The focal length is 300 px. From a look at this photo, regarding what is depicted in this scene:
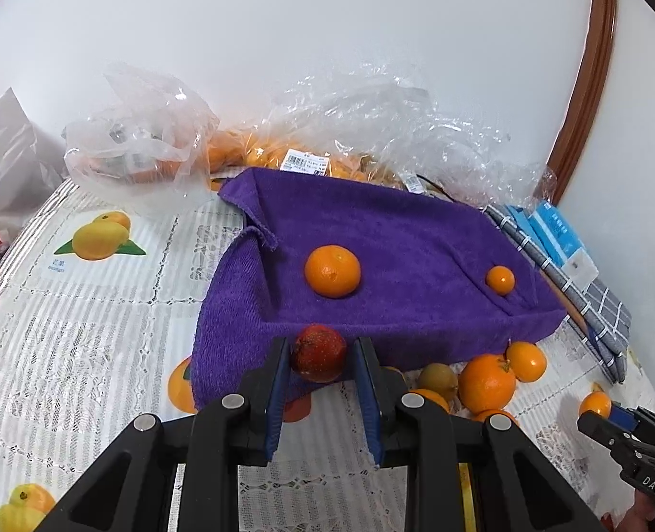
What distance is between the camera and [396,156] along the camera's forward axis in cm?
41.2

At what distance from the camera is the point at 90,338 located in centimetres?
13.6

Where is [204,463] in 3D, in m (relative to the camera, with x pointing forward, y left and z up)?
(0.051, 0.028, -0.045)

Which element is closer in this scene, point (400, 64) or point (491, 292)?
point (491, 292)

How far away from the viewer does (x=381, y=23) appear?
0.337m

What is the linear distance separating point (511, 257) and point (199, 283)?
35.5 centimetres

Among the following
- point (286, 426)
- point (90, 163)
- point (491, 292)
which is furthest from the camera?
point (491, 292)

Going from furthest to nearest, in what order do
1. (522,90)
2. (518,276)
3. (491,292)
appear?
(522,90) → (518,276) → (491,292)

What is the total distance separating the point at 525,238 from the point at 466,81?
318 mm

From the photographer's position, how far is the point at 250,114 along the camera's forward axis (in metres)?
0.383

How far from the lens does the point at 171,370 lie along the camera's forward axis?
0.144m

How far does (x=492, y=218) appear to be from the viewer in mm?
377

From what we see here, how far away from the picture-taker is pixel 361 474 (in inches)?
4.99

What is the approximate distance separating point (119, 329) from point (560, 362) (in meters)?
0.404

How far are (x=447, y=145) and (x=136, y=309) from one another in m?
0.513

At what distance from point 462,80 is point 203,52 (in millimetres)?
441

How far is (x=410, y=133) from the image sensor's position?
42.8 centimetres

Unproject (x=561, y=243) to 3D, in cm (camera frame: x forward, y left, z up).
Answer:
(36.0, -37.5, 3.8)

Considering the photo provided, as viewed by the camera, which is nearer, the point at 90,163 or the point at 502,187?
the point at 90,163

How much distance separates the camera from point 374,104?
1.345 ft

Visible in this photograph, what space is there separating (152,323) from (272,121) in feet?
1.051

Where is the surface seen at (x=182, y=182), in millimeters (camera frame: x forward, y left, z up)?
(267, 149, 86)
